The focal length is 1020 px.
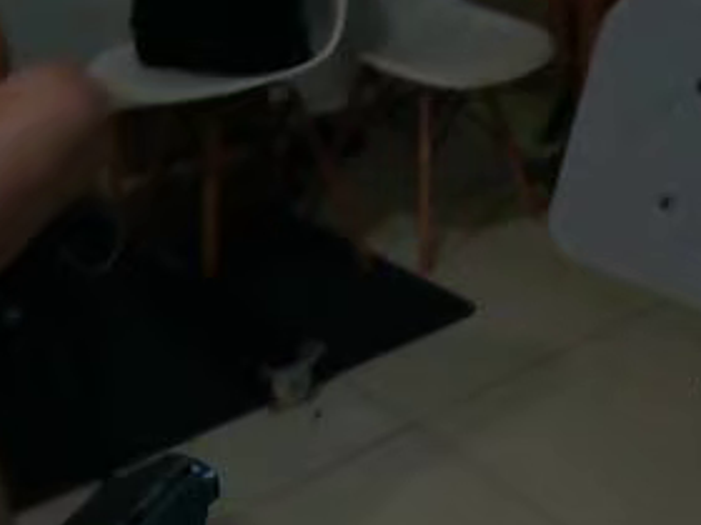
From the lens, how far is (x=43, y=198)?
88.7 centimetres

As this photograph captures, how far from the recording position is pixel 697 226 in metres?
0.140

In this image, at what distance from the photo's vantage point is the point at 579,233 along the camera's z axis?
0.513 ft

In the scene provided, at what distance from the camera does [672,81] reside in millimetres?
141

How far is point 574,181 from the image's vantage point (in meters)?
0.157

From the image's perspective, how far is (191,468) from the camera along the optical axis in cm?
10.0

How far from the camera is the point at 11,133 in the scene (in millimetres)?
872

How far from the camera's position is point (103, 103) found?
923 mm
